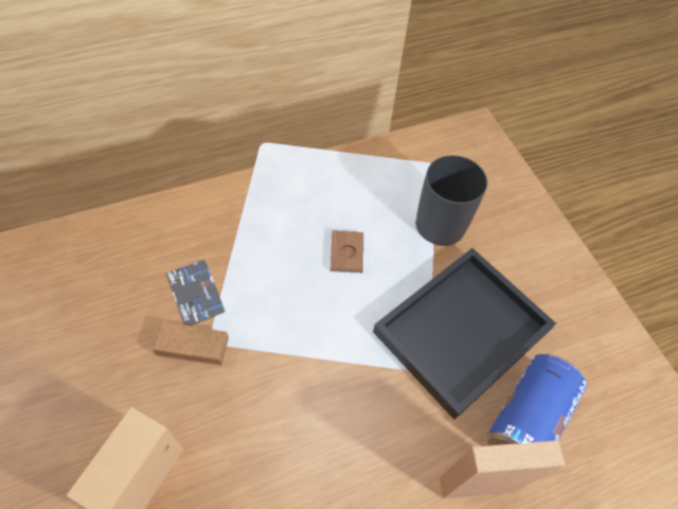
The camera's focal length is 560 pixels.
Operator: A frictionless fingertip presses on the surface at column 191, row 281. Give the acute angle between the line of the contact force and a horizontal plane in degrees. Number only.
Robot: 90
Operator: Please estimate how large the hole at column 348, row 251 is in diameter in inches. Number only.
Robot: 0.9
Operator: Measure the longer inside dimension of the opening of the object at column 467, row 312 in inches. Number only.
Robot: 6.4
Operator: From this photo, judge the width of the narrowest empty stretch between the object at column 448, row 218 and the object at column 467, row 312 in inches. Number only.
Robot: 1.0
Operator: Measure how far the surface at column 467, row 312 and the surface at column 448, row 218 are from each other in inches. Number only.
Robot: 4.8
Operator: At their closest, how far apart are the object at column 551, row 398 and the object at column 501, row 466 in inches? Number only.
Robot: 0.2
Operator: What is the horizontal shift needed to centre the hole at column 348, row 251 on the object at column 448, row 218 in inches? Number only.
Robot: 5.7
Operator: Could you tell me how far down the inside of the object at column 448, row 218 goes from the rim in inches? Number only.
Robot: 4.0
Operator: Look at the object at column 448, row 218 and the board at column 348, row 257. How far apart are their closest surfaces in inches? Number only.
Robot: 3.0
